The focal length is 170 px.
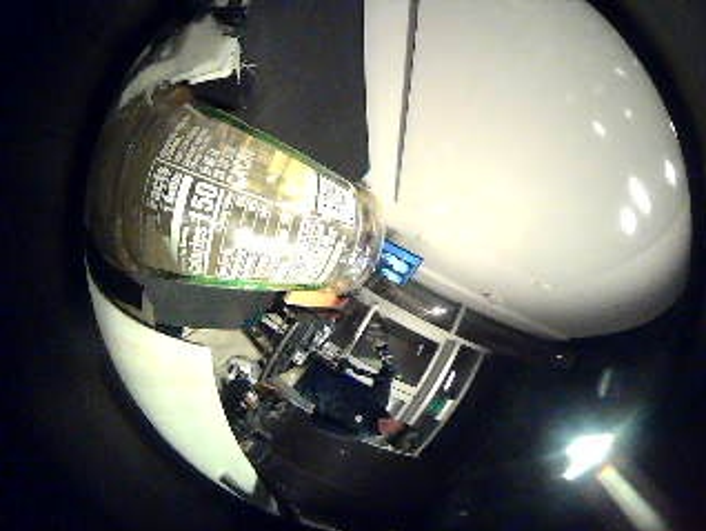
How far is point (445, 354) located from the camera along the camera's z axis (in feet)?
6.614

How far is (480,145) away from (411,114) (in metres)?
0.255

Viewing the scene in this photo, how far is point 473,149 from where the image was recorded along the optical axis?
363 millimetres

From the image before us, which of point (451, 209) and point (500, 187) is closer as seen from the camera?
point (500, 187)

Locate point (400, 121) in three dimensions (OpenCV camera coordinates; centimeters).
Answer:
(15.1, -49.9, 43.4)

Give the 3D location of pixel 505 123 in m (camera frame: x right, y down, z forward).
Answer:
(0.407, -0.367, 0.225)

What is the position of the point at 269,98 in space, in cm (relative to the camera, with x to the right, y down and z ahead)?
(-19.4, -31.5, 22.2)

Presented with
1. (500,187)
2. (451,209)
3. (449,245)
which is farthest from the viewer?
(449,245)

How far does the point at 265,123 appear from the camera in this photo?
0.257 m

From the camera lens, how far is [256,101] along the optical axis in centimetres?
20.7

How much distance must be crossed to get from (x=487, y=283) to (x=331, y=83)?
1618 mm

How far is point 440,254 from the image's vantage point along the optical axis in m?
1.192

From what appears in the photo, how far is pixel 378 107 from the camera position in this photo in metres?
0.428

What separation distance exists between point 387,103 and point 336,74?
0.219 metres

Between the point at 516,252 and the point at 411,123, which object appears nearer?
the point at 411,123

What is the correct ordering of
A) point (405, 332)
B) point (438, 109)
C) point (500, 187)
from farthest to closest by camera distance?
1. point (405, 332)
2. point (500, 187)
3. point (438, 109)

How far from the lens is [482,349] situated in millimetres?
1862

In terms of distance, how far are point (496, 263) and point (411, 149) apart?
88.1 cm

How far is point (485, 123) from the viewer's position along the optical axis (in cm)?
26.6

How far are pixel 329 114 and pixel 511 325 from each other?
322.6 centimetres

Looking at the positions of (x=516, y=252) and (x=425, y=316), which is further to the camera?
(x=425, y=316)

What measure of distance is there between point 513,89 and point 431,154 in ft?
1.222

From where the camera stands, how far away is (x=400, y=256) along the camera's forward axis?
1.162 m
